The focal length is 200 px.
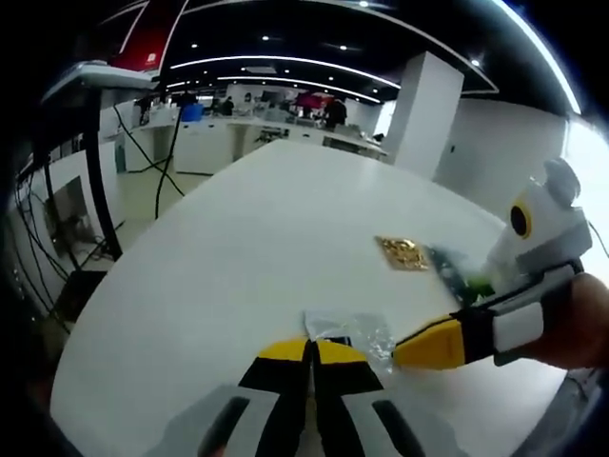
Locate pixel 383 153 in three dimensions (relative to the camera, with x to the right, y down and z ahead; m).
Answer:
(0.886, -1.162, 2.208)

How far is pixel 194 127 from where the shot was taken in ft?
6.168

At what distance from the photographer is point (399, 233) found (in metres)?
0.287

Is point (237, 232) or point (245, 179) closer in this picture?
point (237, 232)

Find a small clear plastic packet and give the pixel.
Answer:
(351, 333)

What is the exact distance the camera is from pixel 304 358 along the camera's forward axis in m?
0.082

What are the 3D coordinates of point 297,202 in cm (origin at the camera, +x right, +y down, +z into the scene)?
(-2.3, -6.7, 29.6)

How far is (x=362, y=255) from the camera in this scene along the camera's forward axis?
0.717 ft

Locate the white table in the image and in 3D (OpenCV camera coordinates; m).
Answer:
(238, 248), at (-0.072, 0.001, 0.186)

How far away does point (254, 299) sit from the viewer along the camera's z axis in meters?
0.144

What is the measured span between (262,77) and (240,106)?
0.976 metres

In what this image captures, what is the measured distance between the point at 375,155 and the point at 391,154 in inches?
9.23

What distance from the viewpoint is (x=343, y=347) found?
0.314 ft

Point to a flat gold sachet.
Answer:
(403, 252)

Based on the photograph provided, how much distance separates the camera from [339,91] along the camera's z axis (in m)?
4.039

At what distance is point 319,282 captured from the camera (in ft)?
0.567

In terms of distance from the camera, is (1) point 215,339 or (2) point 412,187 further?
(2) point 412,187

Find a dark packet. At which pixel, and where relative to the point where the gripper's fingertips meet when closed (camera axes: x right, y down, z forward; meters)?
(456,272), offset (0.201, -0.015, 0.101)

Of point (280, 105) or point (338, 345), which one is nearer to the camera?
point (338, 345)

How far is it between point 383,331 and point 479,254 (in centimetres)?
33.8

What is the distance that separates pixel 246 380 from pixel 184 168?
296.5 cm
